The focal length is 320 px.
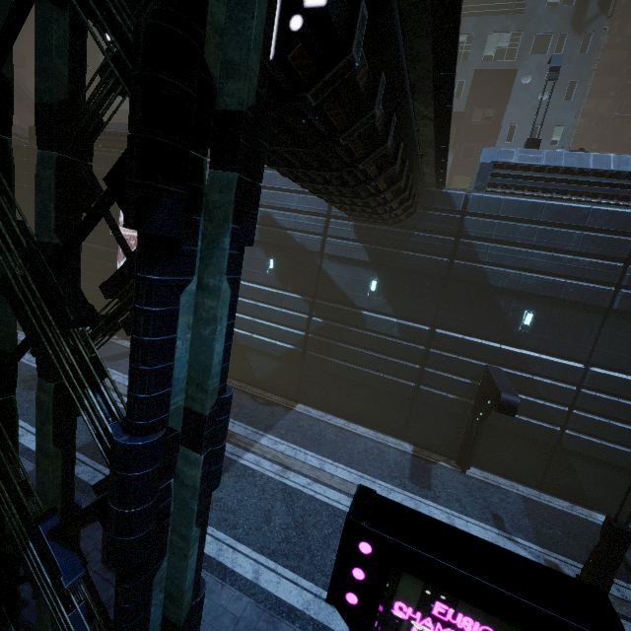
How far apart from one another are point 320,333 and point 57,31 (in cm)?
1398

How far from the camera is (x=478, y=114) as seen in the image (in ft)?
93.8

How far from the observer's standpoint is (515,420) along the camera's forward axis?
13.8 metres

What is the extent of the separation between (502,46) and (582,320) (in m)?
23.5

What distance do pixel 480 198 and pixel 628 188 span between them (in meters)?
5.11

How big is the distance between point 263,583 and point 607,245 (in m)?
16.0

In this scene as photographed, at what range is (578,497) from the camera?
530 inches

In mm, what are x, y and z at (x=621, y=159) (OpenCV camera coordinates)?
(11727, -5986, 12086)

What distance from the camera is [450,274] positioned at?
13945mm

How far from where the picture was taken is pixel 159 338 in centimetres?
256

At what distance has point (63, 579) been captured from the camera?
133 inches

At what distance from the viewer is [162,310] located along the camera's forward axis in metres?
2.52

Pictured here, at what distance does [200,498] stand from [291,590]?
21.5 feet

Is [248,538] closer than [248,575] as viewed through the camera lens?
No

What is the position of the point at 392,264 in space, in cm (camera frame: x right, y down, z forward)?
(361, -237, 1473)

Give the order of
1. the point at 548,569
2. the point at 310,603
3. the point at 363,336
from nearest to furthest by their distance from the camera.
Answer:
the point at 548,569, the point at 310,603, the point at 363,336

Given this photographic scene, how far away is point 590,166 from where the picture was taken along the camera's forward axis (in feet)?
40.0

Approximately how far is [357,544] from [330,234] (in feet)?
46.0

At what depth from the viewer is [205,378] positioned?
3.34 metres

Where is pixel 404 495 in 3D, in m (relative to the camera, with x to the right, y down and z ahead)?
(3.43, 6.91, 12.12)

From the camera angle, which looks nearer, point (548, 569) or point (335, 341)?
point (548, 569)

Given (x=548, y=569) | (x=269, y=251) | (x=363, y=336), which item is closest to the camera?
(x=548, y=569)

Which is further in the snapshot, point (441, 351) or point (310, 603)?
point (441, 351)
